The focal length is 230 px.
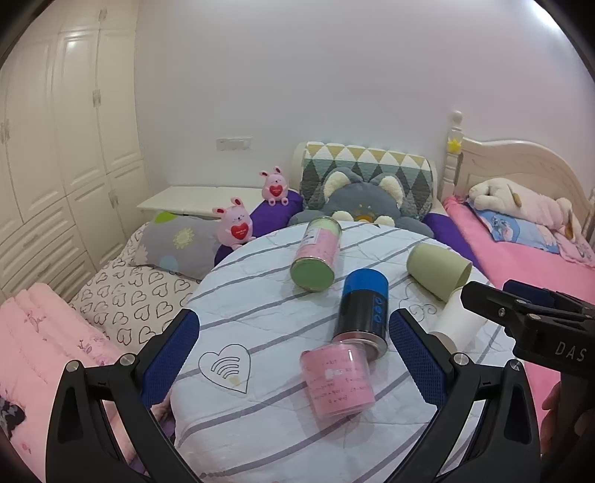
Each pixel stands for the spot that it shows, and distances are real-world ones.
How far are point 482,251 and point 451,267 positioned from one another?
2.126 feet

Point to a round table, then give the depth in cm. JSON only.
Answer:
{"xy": [260, 308], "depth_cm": 31.5}

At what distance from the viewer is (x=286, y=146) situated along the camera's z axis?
1.268 metres

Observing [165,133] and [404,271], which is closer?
[404,271]

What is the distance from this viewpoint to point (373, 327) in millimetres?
218

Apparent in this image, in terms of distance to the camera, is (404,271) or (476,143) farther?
(476,143)

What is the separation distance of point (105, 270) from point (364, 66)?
182.6cm

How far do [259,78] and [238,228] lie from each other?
99.2 cm

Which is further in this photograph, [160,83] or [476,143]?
[160,83]

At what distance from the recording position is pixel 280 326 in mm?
289

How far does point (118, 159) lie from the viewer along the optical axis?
4.403ft

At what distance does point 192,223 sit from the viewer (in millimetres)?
1098

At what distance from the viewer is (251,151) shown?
4.413 feet

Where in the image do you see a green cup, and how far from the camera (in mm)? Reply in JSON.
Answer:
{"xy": [437, 271], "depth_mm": 305}

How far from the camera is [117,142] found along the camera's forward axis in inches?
50.66

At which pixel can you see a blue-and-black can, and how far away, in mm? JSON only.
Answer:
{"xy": [364, 306], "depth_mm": 243}

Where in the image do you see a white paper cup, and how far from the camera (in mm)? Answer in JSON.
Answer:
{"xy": [459, 323], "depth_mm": 211}

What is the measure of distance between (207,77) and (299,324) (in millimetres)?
1541

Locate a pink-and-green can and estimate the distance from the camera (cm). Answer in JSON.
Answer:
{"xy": [318, 253], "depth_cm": 32.6}

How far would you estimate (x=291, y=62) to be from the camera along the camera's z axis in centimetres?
97.0

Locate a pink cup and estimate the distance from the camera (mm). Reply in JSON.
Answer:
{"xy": [336, 382], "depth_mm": 173}

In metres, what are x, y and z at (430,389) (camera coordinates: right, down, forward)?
(0.052, 0.055, 0.062)

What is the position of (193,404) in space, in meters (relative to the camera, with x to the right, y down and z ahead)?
(-0.109, 0.177, 0.190)
